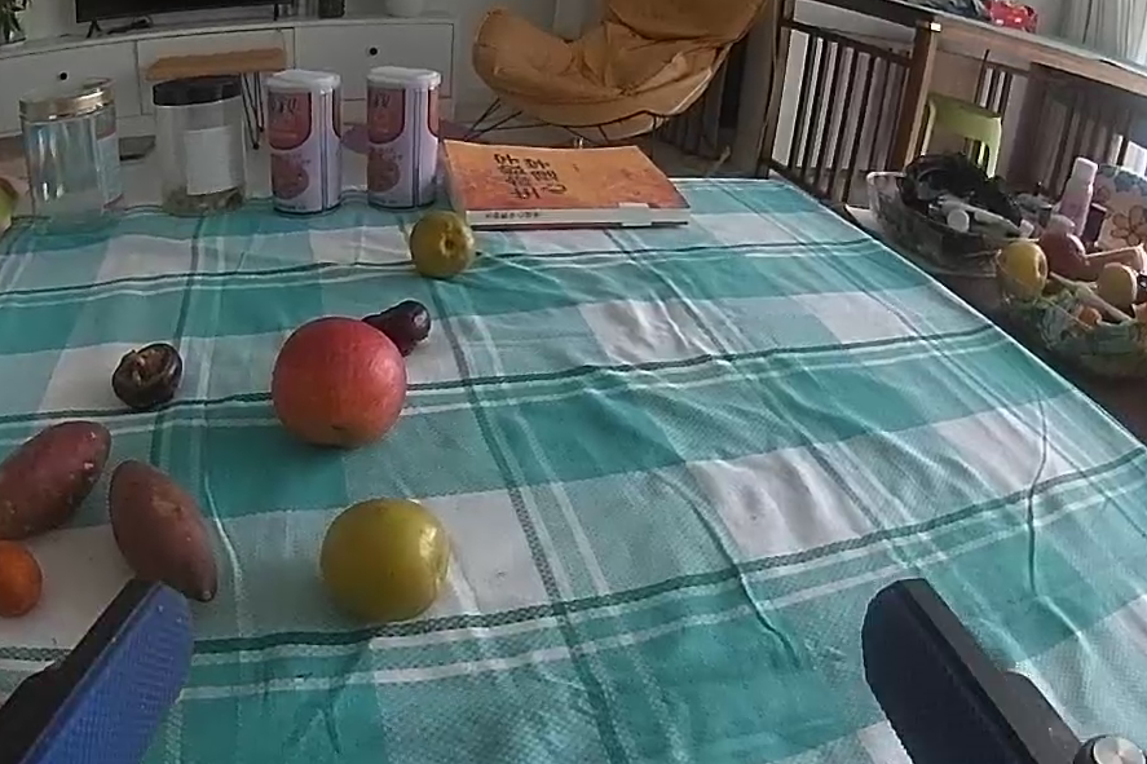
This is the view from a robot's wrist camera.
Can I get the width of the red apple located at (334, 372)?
6.5cm

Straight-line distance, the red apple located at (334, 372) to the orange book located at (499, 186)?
36.2cm

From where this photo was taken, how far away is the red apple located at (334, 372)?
36.4cm

